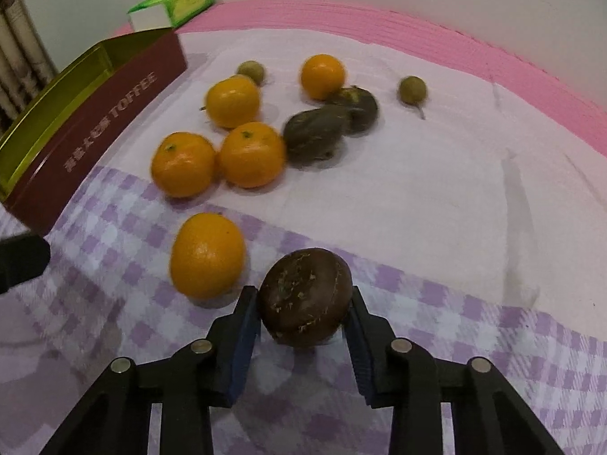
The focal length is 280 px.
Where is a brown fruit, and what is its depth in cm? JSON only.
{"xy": [306, 296], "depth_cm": 9.3}
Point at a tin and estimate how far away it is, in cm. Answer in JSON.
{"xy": [95, 121], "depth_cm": 16.7}
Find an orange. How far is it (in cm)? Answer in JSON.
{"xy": [207, 255], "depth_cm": 11.2}
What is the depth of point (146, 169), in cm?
17.4
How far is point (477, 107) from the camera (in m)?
0.20
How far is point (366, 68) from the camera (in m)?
0.22
